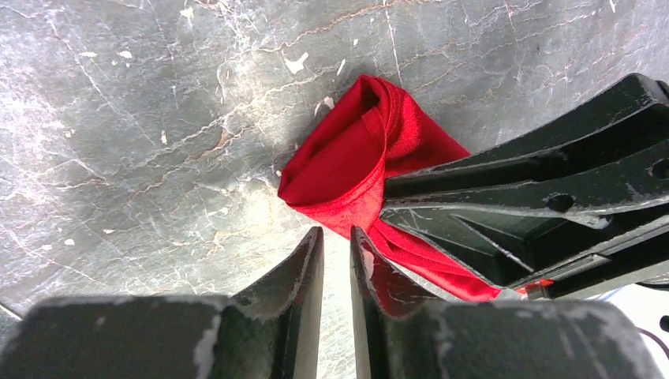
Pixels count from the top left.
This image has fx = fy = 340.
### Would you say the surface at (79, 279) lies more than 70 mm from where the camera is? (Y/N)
Y

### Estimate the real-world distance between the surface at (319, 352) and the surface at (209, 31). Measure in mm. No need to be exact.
It comes to 217 mm.

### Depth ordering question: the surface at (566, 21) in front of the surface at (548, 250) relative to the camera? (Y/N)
N

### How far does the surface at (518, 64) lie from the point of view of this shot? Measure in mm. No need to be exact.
That's 223 mm.

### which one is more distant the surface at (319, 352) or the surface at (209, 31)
It would be the surface at (319, 352).

